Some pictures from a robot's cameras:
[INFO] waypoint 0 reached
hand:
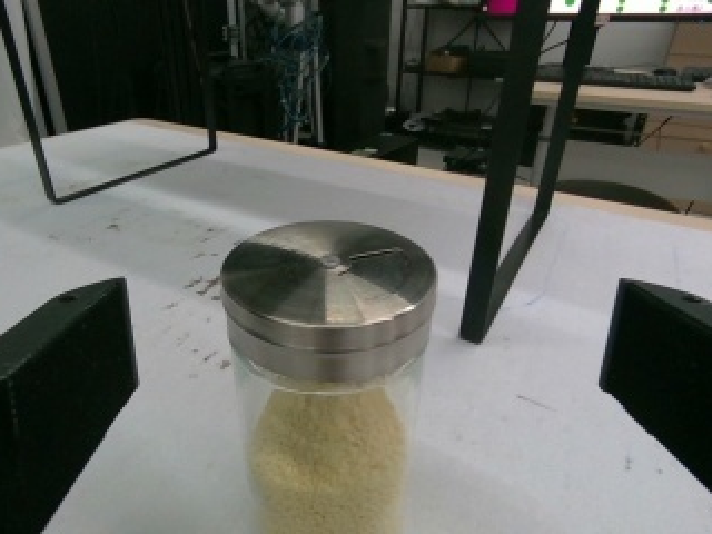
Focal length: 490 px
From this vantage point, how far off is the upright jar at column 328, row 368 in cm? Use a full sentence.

The camera sees the upright jar at column 328, row 368 at a depth of 9.7 cm.

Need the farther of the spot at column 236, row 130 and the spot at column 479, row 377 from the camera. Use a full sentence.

Between the spot at column 479, row 377 and the spot at column 236, row 130, the one that lies farther from the camera is the spot at column 236, row 130.

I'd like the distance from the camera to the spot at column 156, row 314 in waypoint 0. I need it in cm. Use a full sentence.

The spot at column 156, row 314 in waypoint 0 appears at a camera distance of 26.1 cm.

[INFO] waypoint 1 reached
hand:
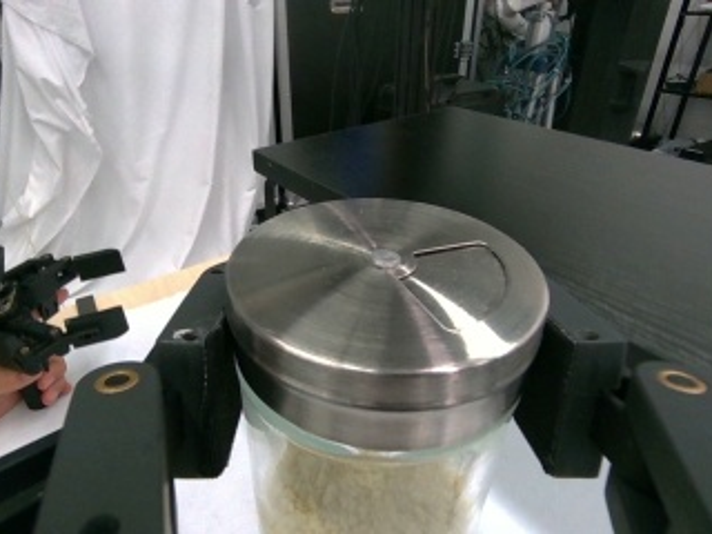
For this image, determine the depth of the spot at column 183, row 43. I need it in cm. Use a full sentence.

The camera's distance to the spot at column 183, row 43 comes out to 155.3 cm.

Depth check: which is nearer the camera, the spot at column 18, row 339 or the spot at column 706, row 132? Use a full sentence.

Between the spot at column 18, row 339 and the spot at column 706, row 132, the lens is nearest to the spot at column 18, row 339.

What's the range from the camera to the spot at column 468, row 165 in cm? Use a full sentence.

The z-distance from the camera to the spot at column 468, row 165 is 29.8 cm.

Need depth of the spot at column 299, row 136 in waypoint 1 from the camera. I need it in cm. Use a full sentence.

The camera sees the spot at column 299, row 136 in waypoint 1 at a depth of 199.2 cm.

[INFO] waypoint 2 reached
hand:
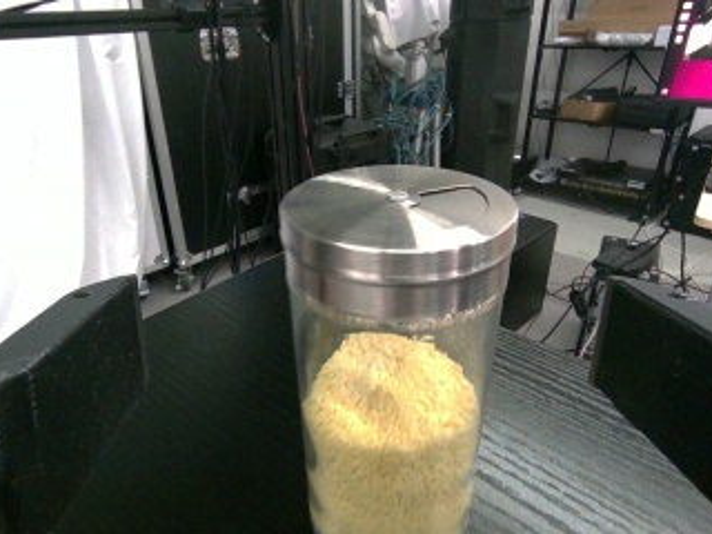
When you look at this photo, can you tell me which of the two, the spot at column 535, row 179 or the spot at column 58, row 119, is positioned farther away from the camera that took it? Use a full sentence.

Between the spot at column 535, row 179 and the spot at column 58, row 119, the one lying at greater depth is the spot at column 535, row 179.

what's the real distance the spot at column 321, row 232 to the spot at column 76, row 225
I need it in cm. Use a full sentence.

distance from the spot at column 321, row 232 to the spot at column 76, row 225 is roughly 161.2 cm

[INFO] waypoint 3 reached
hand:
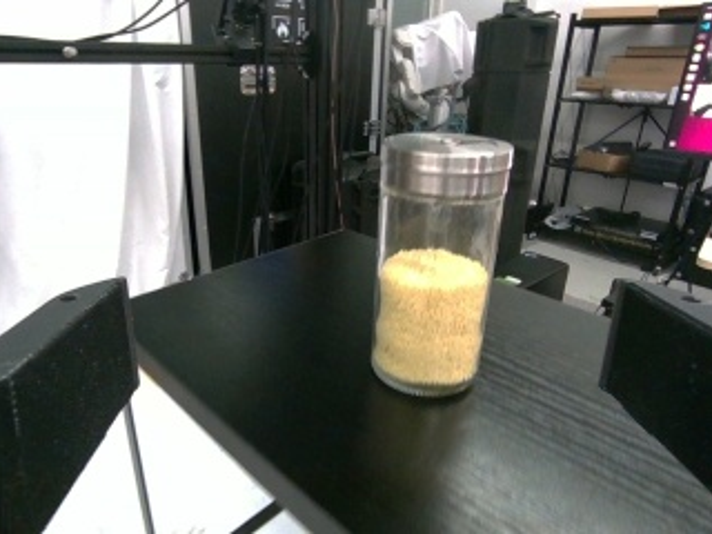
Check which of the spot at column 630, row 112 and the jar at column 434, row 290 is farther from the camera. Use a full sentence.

Of the pair the spot at column 630, row 112 and the jar at column 434, row 290, the one farther out is the spot at column 630, row 112.

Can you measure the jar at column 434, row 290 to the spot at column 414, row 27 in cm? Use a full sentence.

The straight-line distance between the jar at column 434, row 290 and the spot at column 414, row 27 is 271.0 cm.

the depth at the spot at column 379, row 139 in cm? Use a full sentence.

The estimated depth of the spot at column 379, row 139 from the camera is 246.9 cm.

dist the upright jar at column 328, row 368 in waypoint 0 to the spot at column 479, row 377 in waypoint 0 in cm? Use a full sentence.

The segment joining the upright jar at column 328, row 368 in waypoint 0 and the spot at column 479, row 377 in waypoint 0 has a length of 15.1 cm.

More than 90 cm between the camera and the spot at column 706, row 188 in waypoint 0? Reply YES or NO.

YES

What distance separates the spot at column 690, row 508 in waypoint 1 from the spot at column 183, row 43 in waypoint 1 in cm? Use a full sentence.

The distance separating the spot at column 690, row 508 in waypoint 1 and the spot at column 183, row 43 in waypoint 1 is roughly 179.0 cm.

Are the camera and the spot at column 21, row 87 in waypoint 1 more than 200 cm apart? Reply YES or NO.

NO

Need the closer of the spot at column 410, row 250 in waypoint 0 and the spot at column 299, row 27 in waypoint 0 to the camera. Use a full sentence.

Of the spot at column 410, row 250 in waypoint 0 and the spot at column 299, row 27 in waypoint 0, the one in front from the camera's view is the spot at column 410, row 250 in waypoint 0.

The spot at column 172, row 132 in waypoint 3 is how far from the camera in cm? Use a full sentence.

The spot at column 172, row 132 in waypoint 3 has a depth from the camera of 164.6 cm.

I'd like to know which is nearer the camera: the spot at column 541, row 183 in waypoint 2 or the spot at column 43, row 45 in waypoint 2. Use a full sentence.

From the camera's viewpoint, the closer of the spot at column 541, row 183 in waypoint 2 and the spot at column 43, row 45 in waypoint 2 is the spot at column 43, row 45 in waypoint 2.

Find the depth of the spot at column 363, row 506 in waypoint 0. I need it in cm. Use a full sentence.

The camera is separated from the spot at column 363, row 506 in waypoint 0 by 12.7 cm.

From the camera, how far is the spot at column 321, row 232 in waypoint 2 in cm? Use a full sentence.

The spot at column 321, row 232 in waypoint 2 lies at roughly 9.1 cm from the camera.

